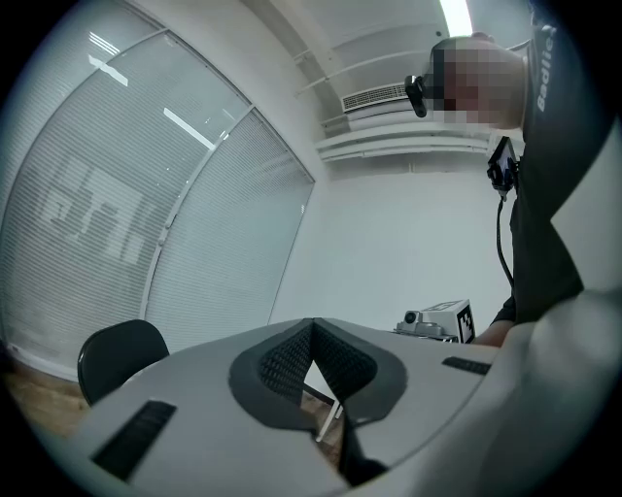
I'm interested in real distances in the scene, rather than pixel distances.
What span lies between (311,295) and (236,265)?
32.42 inches

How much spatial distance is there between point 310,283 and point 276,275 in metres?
0.384

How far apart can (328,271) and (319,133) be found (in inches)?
74.17

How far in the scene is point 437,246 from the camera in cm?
110.4

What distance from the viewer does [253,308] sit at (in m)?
1.262

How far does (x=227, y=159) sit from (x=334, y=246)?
1.304 meters

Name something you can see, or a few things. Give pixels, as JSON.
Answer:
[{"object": "backrest", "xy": [119, 355]}]

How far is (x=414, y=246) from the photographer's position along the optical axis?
3.981 feet

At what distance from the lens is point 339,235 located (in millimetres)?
1641

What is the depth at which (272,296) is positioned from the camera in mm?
1449

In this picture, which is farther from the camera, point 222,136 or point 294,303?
point 294,303

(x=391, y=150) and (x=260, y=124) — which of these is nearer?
(x=260, y=124)

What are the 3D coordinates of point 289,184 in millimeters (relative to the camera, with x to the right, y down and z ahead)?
(-239, -683, 1489)

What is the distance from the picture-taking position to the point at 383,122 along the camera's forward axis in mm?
1233

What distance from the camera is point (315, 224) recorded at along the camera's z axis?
6.160 ft

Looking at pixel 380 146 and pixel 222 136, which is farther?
pixel 380 146

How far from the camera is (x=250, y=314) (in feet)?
4.065

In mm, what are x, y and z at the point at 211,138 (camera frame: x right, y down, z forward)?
(-714, -789, 778)
